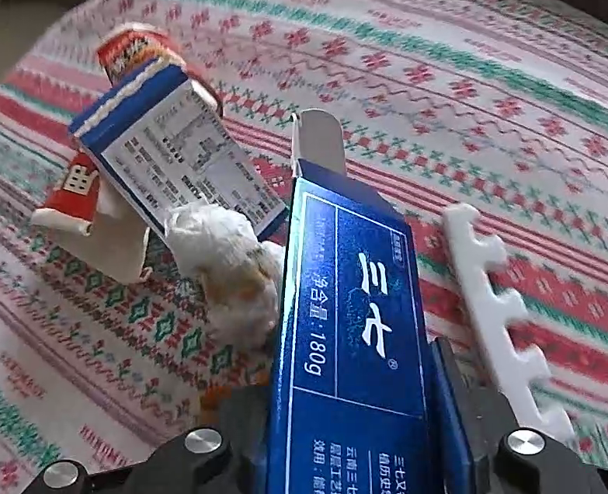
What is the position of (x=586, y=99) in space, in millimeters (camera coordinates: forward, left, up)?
(248, -172, 92)

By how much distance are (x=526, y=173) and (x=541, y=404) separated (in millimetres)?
120

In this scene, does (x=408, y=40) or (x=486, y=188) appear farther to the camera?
(x=408, y=40)

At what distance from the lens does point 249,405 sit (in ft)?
0.31

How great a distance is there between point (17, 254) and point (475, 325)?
258 mm

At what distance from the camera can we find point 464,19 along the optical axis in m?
0.29

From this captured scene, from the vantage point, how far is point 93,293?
237 mm

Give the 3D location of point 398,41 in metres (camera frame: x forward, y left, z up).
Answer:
(0.282, -0.058, 0.131)

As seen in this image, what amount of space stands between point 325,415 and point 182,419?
0.14m

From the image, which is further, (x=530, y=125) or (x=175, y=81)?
(x=530, y=125)

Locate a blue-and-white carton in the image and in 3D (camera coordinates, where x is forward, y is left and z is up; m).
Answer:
[171,151], at (0.208, 0.061, 0.042)

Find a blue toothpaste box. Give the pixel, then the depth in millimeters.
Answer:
(353, 388), 95 millimeters

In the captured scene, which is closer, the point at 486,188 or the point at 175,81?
the point at 175,81

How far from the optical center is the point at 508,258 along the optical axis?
20.4 cm

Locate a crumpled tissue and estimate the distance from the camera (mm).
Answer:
(233, 264), 188 mm

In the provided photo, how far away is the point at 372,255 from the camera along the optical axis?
12.2 cm

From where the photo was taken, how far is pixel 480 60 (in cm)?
26.7

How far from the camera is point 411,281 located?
12.4cm

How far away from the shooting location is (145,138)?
0.20m

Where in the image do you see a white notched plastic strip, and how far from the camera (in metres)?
[498,322], 0.188 metres

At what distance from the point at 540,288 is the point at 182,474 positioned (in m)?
0.19
